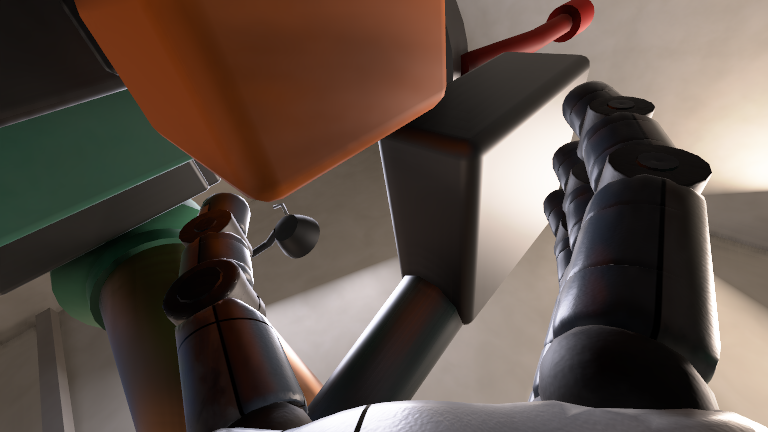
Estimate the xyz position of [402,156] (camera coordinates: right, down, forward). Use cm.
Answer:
(1.2, -3.9, 20.0)

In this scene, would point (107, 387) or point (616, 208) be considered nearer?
point (616, 208)

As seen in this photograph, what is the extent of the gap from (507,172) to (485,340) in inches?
97.41

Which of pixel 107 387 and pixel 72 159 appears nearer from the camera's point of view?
pixel 72 159

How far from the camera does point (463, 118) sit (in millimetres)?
188

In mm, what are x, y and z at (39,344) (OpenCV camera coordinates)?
(-3105, 1158, 2782)

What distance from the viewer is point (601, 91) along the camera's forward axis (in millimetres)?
101

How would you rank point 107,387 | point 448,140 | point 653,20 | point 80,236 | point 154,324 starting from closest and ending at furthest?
1. point 448,140
2. point 154,324
3. point 80,236
4. point 653,20
5. point 107,387

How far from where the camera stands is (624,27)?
2451 millimetres

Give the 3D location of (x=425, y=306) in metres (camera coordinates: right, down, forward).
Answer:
(0.034, 0.075, 0.256)

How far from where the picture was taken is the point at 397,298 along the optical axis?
0.895 ft

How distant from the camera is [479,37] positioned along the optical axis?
327.1cm

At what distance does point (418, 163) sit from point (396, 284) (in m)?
2.78

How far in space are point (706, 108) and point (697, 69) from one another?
1.027ft

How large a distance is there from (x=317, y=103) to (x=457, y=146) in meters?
0.11

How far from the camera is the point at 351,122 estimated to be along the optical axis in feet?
0.28

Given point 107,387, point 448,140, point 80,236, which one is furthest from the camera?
point 107,387

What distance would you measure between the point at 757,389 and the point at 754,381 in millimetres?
50

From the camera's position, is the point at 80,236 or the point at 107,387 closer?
the point at 80,236

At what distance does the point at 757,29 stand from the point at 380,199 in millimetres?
3313

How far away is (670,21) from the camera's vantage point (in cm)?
226.3

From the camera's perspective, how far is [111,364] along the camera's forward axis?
2.69m

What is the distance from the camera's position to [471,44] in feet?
11.06
